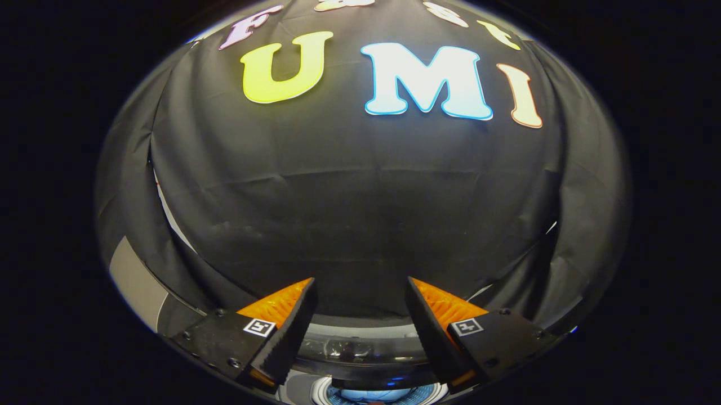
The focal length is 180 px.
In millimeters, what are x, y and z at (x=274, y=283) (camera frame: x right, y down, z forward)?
(-396, 366, 673)

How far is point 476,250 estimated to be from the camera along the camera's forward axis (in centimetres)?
60.7

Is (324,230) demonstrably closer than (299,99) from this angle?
No

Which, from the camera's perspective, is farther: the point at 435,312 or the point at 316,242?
the point at 316,242

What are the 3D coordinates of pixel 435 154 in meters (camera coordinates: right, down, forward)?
(0.188, -0.170, 0.447)

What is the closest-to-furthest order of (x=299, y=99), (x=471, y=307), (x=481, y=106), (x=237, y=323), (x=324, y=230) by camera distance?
(x=237, y=323) → (x=471, y=307) → (x=481, y=106) → (x=299, y=99) → (x=324, y=230)

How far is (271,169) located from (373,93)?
0.38 meters

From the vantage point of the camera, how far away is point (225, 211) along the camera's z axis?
1.742 ft

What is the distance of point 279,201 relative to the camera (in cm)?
54.3

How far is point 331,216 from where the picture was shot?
56.6 cm

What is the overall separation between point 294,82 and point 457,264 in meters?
0.91

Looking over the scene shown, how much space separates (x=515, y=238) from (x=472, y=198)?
377mm

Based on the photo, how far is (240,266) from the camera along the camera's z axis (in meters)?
0.60

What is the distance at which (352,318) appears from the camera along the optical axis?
24.58 inches

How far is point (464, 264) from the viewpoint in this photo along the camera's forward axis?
25.10 inches

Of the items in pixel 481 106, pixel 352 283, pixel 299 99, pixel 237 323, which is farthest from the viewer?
pixel 352 283

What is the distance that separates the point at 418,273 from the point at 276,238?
0.55m

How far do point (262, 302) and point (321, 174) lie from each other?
457 mm

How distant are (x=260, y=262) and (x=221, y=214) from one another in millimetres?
268

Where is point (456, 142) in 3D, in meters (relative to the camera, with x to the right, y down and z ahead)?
(0.244, -0.210, 0.419)

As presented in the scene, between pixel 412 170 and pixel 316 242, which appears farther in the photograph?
pixel 316 242

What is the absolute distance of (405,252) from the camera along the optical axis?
0.61 meters

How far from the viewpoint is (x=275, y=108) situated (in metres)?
0.41
